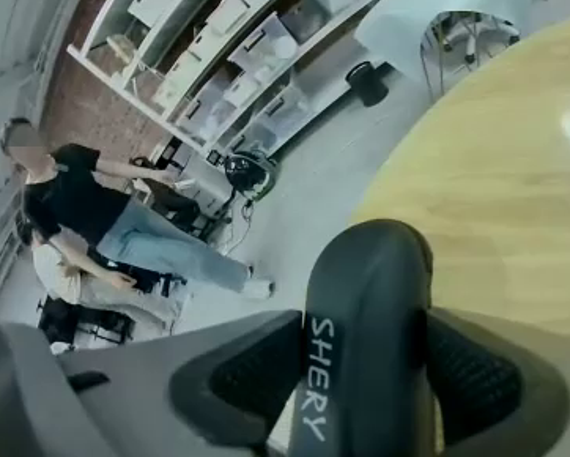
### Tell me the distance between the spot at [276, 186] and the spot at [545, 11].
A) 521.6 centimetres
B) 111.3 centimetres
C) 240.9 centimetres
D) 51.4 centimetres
C

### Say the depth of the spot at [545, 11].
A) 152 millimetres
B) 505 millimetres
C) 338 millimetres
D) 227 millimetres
B

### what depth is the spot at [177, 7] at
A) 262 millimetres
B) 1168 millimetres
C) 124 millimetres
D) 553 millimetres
B

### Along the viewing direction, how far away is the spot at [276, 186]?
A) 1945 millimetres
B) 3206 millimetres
A

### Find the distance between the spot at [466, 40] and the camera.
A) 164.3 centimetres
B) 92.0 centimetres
B

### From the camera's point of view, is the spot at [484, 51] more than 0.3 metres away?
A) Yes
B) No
A

